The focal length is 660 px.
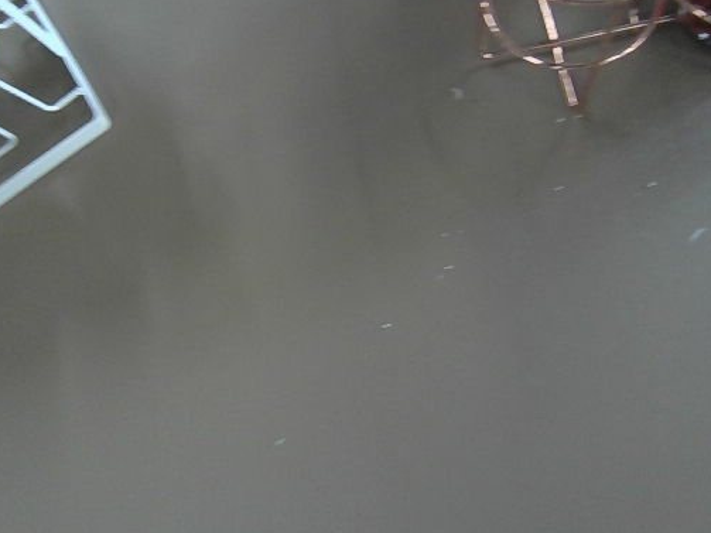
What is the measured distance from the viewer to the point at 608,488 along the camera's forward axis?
0.347m

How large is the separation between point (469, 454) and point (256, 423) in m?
0.120

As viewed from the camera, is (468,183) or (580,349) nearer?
(580,349)

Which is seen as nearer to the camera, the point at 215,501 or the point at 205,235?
the point at 215,501

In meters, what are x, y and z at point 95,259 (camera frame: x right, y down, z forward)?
(-0.165, -0.004, 0.411)

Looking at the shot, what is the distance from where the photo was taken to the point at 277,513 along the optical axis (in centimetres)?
37.0

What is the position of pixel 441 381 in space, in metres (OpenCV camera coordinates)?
(0.047, 0.063, 0.367)

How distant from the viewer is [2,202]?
427 mm

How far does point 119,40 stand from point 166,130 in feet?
0.252

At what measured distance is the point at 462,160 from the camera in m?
0.385

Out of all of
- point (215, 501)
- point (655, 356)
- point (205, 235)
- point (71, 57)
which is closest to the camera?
point (655, 356)

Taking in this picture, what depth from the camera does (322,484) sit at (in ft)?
1.209

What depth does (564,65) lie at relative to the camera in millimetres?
385

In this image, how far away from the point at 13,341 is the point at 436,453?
270 mm

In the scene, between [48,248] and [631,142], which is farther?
[48,248]

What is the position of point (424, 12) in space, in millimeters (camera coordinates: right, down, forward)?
(43, -158, 404)

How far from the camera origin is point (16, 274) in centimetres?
41.8

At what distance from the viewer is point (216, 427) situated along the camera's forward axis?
38.2cm

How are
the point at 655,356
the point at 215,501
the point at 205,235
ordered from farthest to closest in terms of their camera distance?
1. the point at 205,235
2. the point at 215,501
3. the point at 655,356

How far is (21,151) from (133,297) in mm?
131

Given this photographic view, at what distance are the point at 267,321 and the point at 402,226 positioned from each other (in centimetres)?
9.7

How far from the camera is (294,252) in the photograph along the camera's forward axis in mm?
392

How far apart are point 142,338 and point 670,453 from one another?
30.0 centimetres
